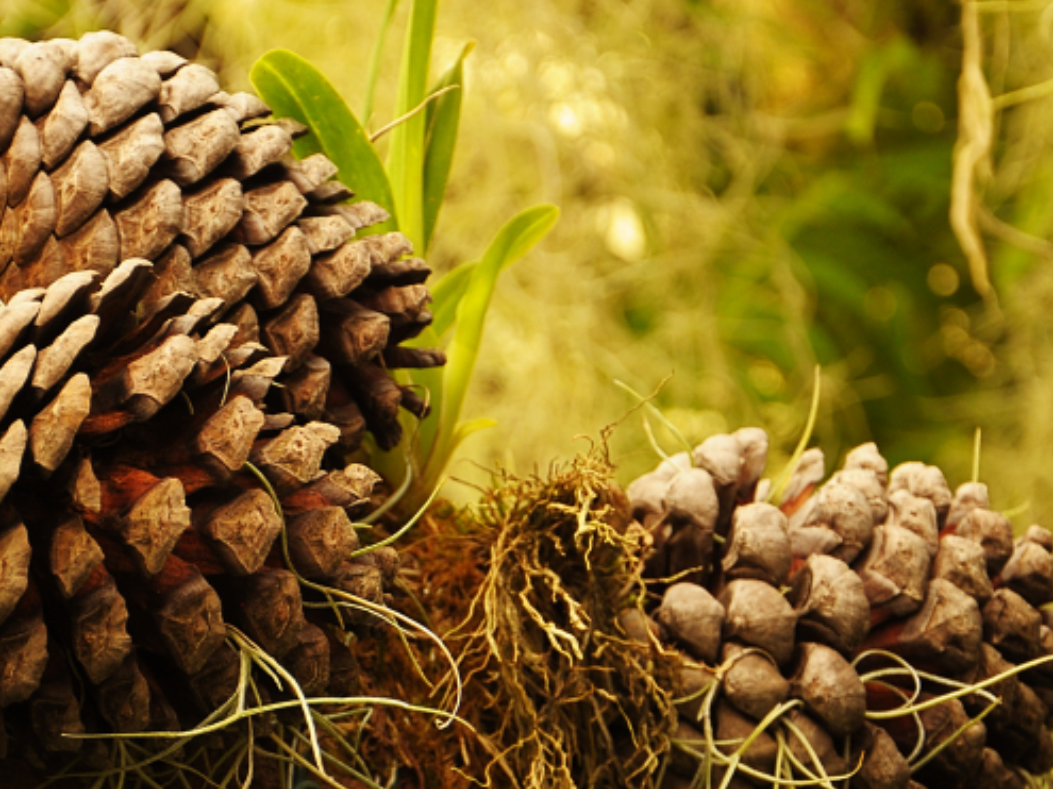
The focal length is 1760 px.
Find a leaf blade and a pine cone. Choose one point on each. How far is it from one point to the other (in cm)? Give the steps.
Leaf blade: at (441, 143), depth ≈ 34.2 cm
Pine cone: at (126, 194), depth ≈ 27.0 cm
Difference in the image plane ≈ 5.9 cm
Depth difference = 34.2 - 27.0 = 7.2 cm
Straight-line distance = sqrt(difference in the image plane^2 + depth difference^2) = sqrt(5.9^2 + 7.2^2) = 9.3 cm
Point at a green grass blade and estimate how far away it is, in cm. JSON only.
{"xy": [479, 303], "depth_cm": 34.2}
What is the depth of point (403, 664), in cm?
30.6
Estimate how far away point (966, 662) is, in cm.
29.4
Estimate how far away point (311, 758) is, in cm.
28.2
